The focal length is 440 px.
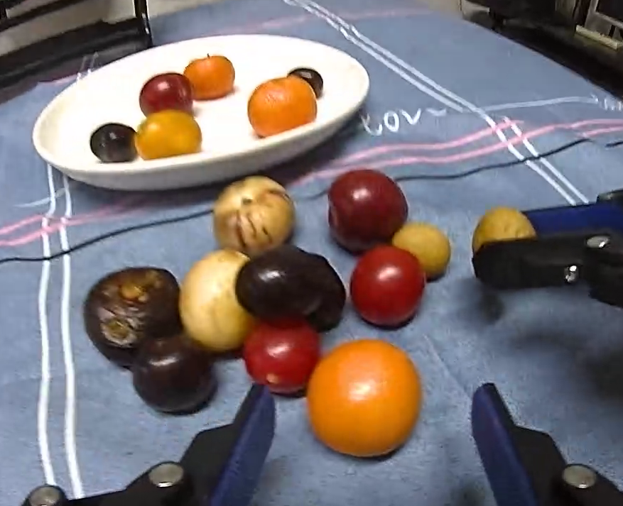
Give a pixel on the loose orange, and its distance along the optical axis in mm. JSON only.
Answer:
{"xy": [363, 397], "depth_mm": 122}

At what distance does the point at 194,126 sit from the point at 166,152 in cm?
2.3

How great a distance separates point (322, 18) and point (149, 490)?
1.791 ft

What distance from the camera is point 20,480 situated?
126mm

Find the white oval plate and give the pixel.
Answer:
(88, 142)

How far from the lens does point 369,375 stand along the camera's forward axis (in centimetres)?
12.5

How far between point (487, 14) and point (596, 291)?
1457 mm

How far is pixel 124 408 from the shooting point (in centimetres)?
15.2

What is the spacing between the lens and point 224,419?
0.494 feet

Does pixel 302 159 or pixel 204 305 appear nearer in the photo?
pixel 204 305

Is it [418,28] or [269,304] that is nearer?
[269,304]

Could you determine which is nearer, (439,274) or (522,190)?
(439,274)

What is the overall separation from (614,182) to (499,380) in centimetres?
19.8

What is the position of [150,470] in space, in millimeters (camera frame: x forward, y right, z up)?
(76, -34, -43)

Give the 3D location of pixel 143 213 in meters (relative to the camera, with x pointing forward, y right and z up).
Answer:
(0.234, -0.096, 0.023)

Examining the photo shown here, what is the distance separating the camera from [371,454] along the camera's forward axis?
12.5cm

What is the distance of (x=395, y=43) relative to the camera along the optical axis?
43.0 cm

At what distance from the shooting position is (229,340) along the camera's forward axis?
0.16m

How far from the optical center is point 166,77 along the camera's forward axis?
0.942 feet
